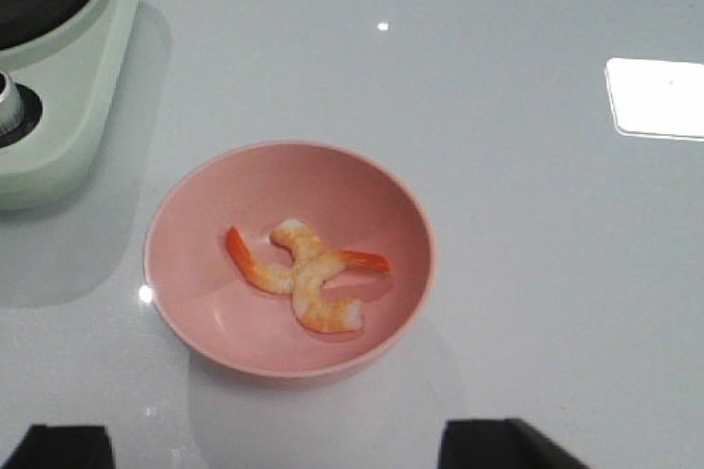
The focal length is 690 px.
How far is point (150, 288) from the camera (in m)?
0.306
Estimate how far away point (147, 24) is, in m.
0.507
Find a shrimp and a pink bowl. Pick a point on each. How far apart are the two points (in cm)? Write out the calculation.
Shrimp: at (320, 315), depth ~ 35.0 cm
Pink bowl: at (257, 185), depth ~ 36.6 cm
Offset across the image ~ 7.5 cm
Depth offset = 36.6 - 35.0 = 1.6 cm
Straight-line distance = sqrt(offset across the image**2 + depth offset**2) = sqrt(7.5**2 + 1.6**2) = 7.7 cm
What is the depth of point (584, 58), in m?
0.473
